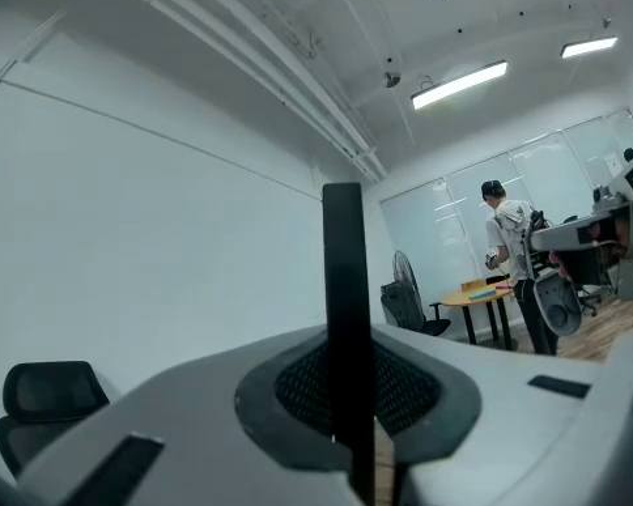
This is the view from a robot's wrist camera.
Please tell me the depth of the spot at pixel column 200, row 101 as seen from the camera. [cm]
106 cm.
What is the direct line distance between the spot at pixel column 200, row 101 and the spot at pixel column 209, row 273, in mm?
1166 mm.
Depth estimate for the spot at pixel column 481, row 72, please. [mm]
1138 mm.
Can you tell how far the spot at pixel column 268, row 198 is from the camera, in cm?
145 cm.
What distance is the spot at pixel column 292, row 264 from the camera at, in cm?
147 cm.
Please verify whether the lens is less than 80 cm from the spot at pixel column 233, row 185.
No.
